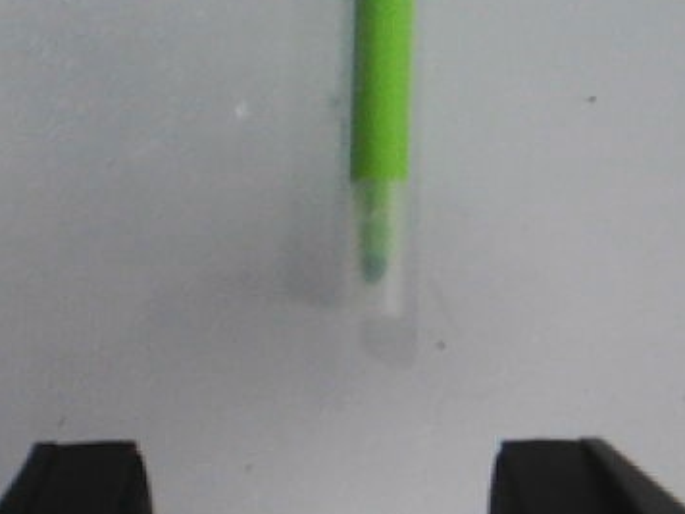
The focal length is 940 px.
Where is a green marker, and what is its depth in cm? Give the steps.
Location: (383, 35)
Opposite edges: (355, 54), (411, 56)
Size in the image = √((411 - 355)² + (56 - 54)²) = 56 px
True size ≈ 1.5 cm
Depth = focal length × true size / size in the image = 940 × 1.5 / 56 = 25.2 cm
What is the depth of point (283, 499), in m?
0.26
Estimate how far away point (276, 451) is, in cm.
25.7
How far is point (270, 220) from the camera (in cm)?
26.2
